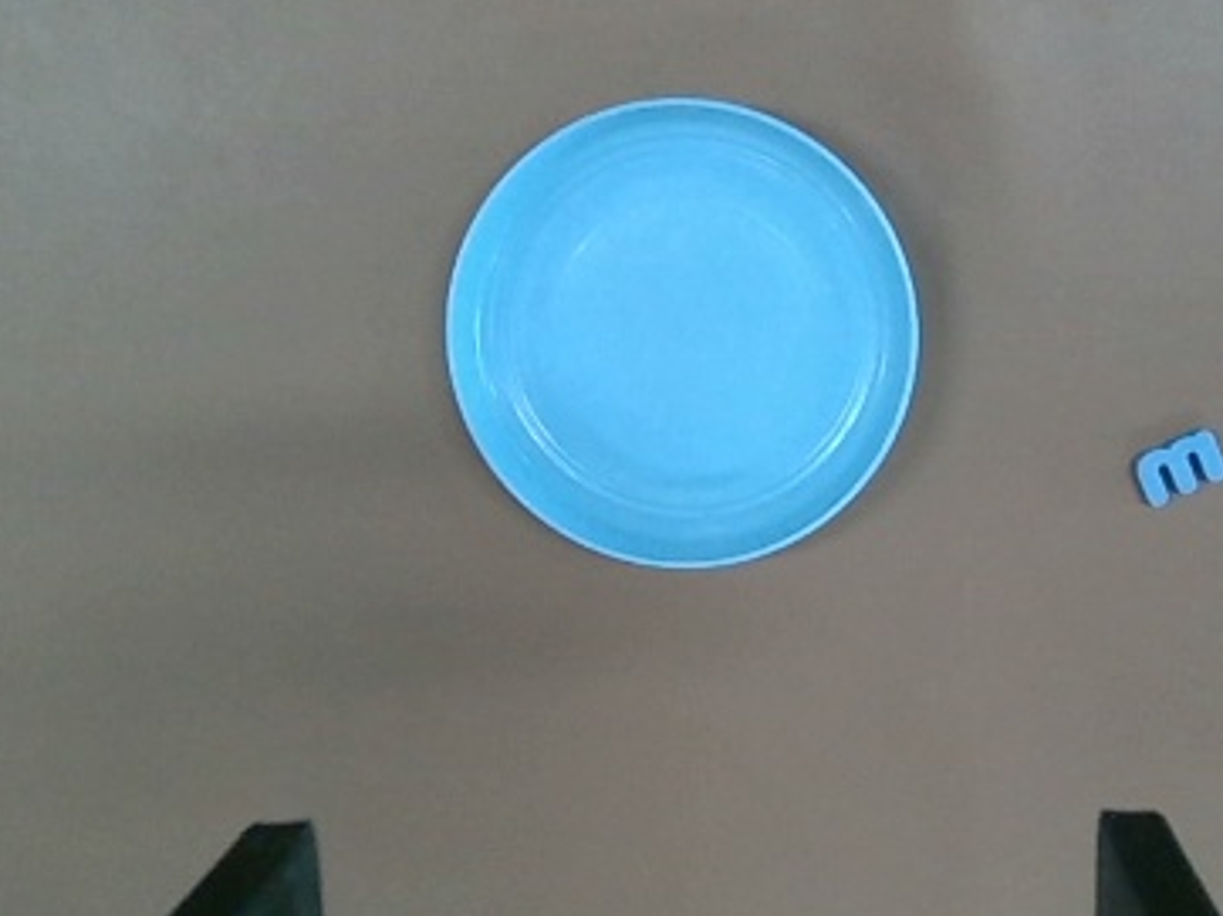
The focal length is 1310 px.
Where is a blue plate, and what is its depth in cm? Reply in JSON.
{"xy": [687, 332], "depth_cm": 56.3}
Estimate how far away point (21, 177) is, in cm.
56.7
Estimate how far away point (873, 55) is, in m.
0.551
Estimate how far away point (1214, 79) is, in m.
0.549
